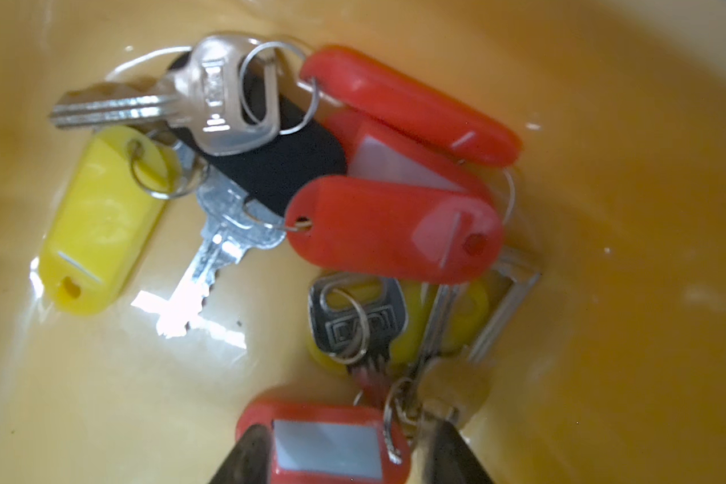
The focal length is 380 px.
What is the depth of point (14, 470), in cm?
11.1
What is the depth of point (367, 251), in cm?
8.2
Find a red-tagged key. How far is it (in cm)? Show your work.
Pixel: (352, 77)
Opposite edges: (308, 56), (516, 159)
Size in the image = sqrt((516 - 308)^2 + (159 - 56)^2) = 232 px
Physical size ≈ 5.2 cm
Distance from the camera = focal length * physical size / size in the image = 380 * 5.2 / 232 = 8.5 cm
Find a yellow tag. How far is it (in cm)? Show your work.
Pixel: (105, 220)
Opposite edges: (62, 309), (144, 136)
Size in the image = sqrt((144 - 62)^2 + (309 - 136)^2) = 191 px
Physical size ≈ 4.7 cm
Distance from the camera = focal length * physical size / size in the image = 380 * 4.7 / 191 = 9.4 cm
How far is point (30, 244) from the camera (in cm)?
9.7
